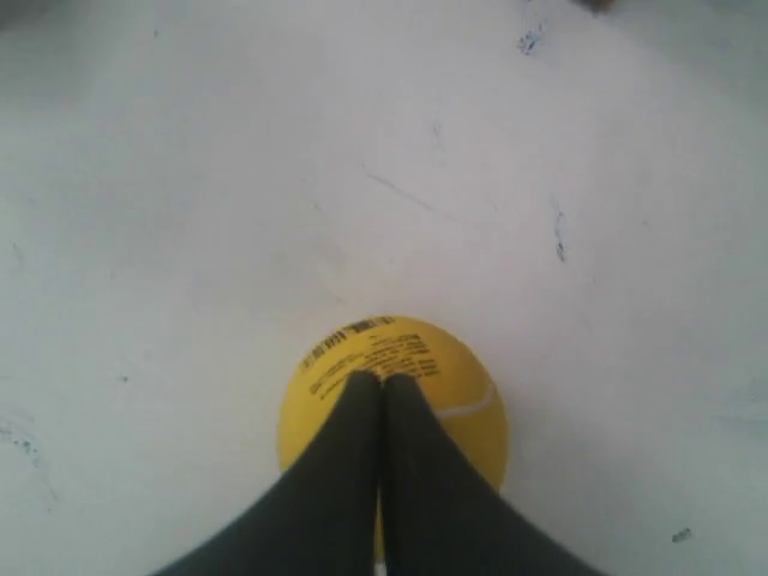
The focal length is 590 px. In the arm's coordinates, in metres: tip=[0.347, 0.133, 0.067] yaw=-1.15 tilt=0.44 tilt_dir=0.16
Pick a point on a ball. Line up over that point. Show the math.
Ball: pixel (385, 345)
Where the gripper would land: (351, 379)
Error right in the image ≈ 0.003 m
Error up in the image ≈ 0.014 m
Image right, in the arm's axes = (cos(yaw), sin(yaw)) = (cos(-1.15), sin(-1.15)) = (0.408, -0.913)
Image up, in the arm's axes = (-sin(yaw), cos(yaw)) = (0.913, 0.408)
Move = error right × image right + error up × image up = 0.003 × (0.408, -0.913) + 0.014 × (0.913, 0.408) = (0.014, 0.003) m
Goal = tip + move = (0.347, 0.133) + (0.014, 0.003) = (0.361, 0.136) m
Distance to move = √(0.014² + 0.003²) = 0.014 m
Lined up already (within 0.02 m)? 0.014 < 0.02, so yes
